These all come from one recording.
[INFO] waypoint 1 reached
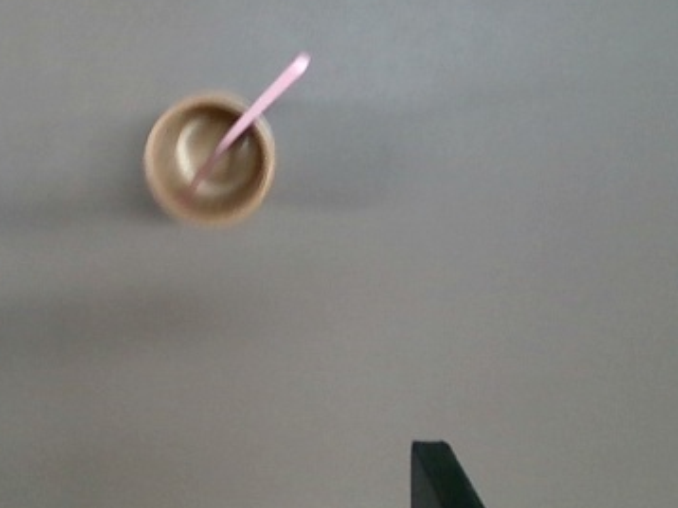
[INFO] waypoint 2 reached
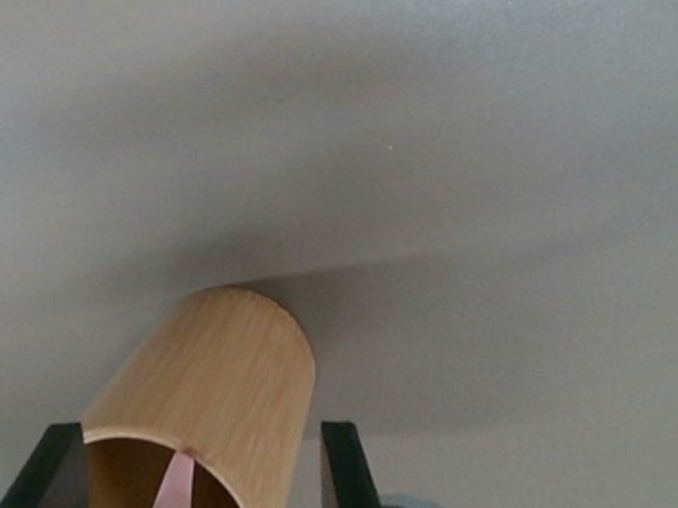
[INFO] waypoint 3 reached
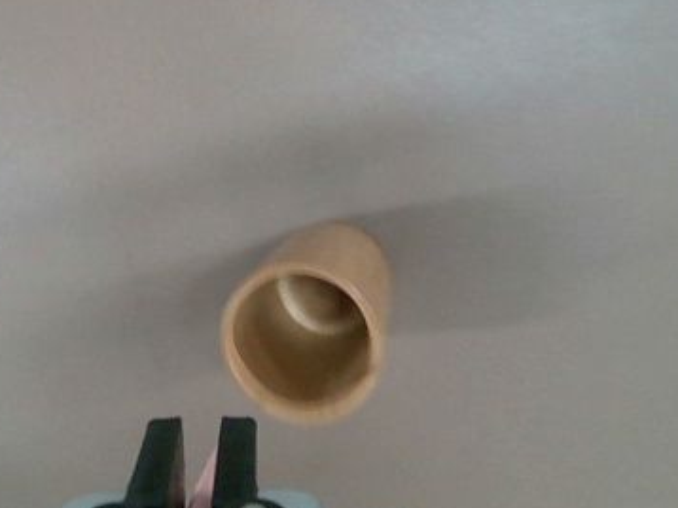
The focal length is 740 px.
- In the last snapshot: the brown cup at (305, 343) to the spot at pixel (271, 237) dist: 7.6 cm
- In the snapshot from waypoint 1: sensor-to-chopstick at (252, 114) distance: 44.6 cm
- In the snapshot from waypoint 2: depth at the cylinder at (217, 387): 26.5 cm
